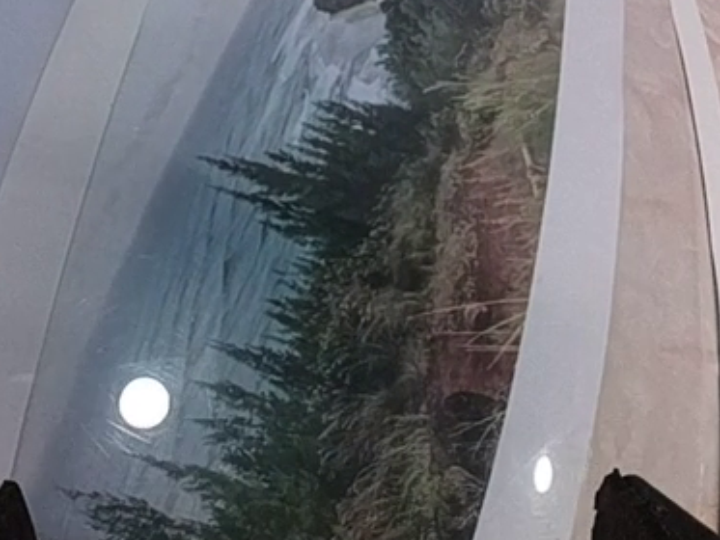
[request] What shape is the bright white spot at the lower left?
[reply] Round, like a circle
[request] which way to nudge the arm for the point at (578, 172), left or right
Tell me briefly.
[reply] Right.
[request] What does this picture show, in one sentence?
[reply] It shows a close view of a shiny, pale-bordered landscape print turned sideways, with trees and grass next to water.
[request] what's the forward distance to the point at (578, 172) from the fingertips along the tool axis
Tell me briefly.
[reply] 6.6 inches in the pointing direction.
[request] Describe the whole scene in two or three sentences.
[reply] A glossy printed picture, turned on its side, shows evergreen trees and dry grass beside rippling water. It has pale borders, and a tan surface lies along the right side of the view. Bright reflections shine on the glossy surface, and dark tips poke in at the bottom corners.
